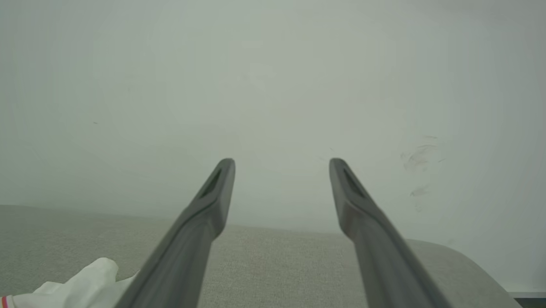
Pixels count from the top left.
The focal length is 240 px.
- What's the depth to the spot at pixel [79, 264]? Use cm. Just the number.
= 34.1
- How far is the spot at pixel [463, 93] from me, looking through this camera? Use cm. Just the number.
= 52.2
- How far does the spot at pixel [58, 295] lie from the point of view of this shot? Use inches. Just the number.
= 9.1
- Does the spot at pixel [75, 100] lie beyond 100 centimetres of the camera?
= No
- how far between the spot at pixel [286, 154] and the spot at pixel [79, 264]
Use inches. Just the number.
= 17.3
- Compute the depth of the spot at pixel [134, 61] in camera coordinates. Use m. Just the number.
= 0.588
